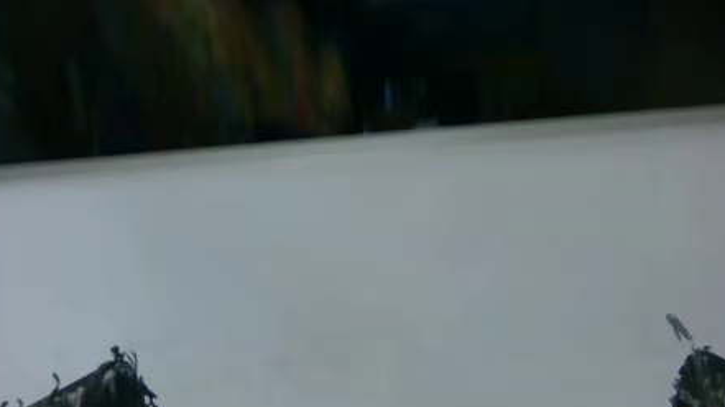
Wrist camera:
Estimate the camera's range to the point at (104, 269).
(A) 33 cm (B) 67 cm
B
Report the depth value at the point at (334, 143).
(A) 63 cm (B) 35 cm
A
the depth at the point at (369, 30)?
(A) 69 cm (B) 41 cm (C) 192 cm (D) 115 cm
A
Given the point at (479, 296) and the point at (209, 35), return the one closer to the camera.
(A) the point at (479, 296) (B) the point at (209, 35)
A
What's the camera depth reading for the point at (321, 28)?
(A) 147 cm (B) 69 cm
B
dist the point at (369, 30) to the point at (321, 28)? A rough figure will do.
6 cm
